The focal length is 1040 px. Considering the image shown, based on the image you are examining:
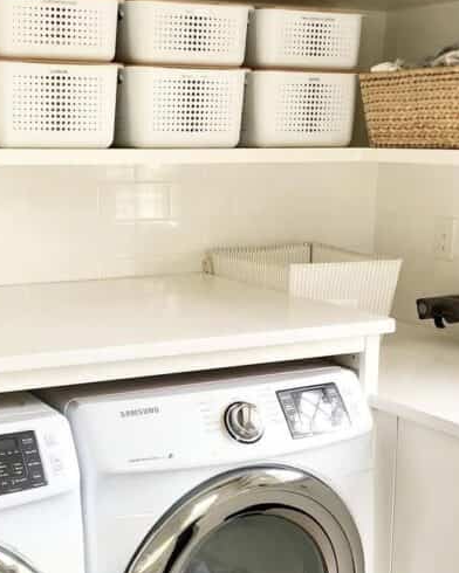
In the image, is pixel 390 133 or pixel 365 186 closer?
pixel 390 133

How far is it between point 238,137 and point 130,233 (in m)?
0.43

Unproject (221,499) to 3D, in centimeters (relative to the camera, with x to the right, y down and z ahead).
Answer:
(-1, 41, 198)

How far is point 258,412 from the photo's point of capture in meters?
2.05

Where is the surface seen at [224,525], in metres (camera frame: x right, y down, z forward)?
(-0.01, 0.47, 2.06)

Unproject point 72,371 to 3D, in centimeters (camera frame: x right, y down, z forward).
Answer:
(-29, 16, 192)

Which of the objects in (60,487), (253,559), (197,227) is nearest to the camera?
(60,487)

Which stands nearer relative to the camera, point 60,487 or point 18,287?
point 60,487

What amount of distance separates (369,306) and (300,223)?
16.8 inches

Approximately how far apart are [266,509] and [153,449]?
29 centimetres

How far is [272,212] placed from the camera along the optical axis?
296 centimetres

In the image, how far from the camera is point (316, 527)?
212 centimetres

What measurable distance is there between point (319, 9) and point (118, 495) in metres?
1.42

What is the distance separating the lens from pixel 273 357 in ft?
7.01

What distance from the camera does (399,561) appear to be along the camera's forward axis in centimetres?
222

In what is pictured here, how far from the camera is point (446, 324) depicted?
2.84m

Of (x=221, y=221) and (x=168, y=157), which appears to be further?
(x=221, y=221)

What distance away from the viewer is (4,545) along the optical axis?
1.76m

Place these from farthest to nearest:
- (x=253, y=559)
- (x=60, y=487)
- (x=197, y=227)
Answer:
(x=197, y=227) > (x=253, y=559) > (x=60, y=487)

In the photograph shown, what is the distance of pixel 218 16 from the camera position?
2.41 meters

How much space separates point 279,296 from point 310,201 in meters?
0.60

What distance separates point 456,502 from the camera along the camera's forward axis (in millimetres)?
2064

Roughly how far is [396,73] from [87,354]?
3.61ft
